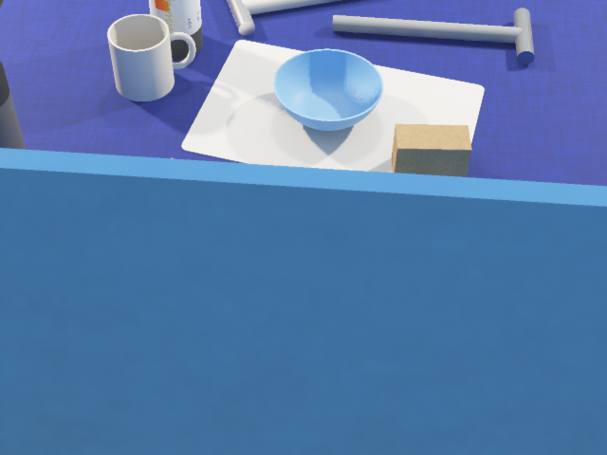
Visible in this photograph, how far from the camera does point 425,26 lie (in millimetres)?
1517

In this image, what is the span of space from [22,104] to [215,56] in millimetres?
300

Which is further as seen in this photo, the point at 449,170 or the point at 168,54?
the point at 168,54

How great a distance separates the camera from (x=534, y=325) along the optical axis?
30.90 inches

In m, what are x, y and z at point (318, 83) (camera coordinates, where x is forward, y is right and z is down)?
(1.437, 0.022, -0.214)

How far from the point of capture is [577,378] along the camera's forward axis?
837 mm

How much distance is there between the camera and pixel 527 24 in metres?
1.522

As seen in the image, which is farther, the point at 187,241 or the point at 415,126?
the point at 415,126

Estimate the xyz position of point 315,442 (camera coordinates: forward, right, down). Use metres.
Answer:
(0.954, 0.012, 0.212)

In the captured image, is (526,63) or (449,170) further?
(526,63)

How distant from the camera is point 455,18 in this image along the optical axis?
5.154 feet

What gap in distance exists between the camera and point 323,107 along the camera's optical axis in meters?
1.414

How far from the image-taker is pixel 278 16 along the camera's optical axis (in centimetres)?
156.7

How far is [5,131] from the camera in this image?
3.991 feet

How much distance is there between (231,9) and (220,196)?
915mm

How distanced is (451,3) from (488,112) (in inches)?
10.63

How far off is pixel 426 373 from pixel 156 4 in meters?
0.802

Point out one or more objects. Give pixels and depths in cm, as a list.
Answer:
- bowl (328,88): 143.8 cm
- box (432,150): 127.3 cm
